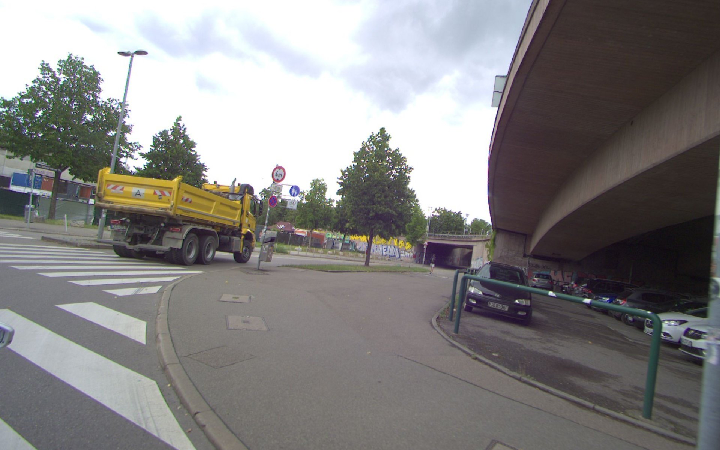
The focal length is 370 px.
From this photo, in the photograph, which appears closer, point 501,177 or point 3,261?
point 3,261

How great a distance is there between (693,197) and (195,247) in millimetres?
16793

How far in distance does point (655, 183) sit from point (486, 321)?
806 cm

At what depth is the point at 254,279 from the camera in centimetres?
1039

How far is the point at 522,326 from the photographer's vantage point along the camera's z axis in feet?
29.7

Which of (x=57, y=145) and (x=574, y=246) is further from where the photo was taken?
(x=574, y=246)

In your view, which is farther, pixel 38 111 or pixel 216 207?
pixel 38 111

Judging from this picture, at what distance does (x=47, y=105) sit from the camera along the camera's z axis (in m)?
24.2

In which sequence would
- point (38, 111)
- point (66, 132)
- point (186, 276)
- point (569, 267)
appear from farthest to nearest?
1. point (569, 267)
2. point (38, 111)
3. point (66, 132)
4. point (186, 276)

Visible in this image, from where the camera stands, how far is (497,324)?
8559mm

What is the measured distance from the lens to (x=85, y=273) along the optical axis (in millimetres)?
8113

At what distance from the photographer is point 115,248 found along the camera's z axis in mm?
11946

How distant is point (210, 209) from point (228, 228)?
2.02 m

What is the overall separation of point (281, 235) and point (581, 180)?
42.9 metres

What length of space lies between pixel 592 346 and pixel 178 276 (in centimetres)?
979

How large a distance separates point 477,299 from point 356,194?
16.5m

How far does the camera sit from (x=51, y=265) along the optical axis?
28.3ft

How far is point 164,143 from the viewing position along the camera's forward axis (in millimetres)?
32482

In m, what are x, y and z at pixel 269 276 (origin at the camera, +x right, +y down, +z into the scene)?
(-2.93, 1.26, 11.80)

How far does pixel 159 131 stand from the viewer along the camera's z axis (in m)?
32.6

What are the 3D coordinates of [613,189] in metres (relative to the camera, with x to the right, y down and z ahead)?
(9.03, -1.55, 13.27)

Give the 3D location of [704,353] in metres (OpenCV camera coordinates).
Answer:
(7.89, 2.63, 8.51)

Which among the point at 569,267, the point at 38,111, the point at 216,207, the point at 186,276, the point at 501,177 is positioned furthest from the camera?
the point at 569,267
